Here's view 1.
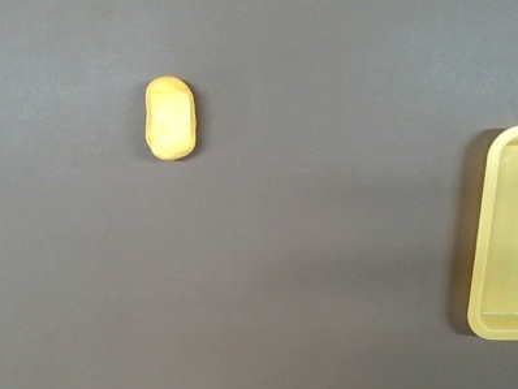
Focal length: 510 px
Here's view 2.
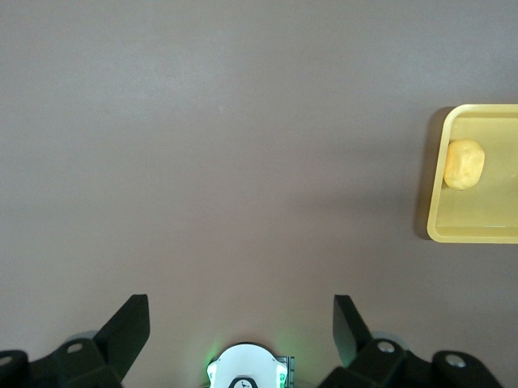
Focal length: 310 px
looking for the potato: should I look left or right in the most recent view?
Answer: right
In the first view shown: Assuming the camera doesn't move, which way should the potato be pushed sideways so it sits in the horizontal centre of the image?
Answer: right
